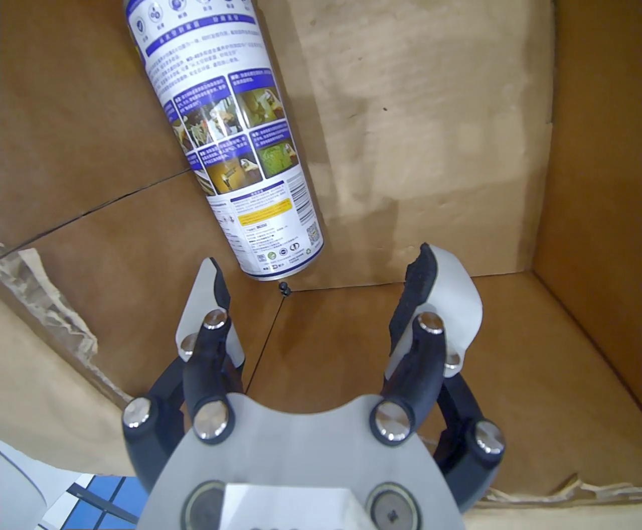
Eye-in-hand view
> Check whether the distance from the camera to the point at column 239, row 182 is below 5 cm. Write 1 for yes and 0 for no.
0
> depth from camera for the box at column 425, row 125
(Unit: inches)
Approximately 5.8 in.
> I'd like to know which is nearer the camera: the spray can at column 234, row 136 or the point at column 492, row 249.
The spray can at column 234, row 136 sits closer.
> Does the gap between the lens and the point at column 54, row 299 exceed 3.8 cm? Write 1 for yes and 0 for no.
1
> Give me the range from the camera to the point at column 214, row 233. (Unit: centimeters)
16.0 cm from the camera.
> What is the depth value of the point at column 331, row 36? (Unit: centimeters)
Its depth is about 13.4 cm.
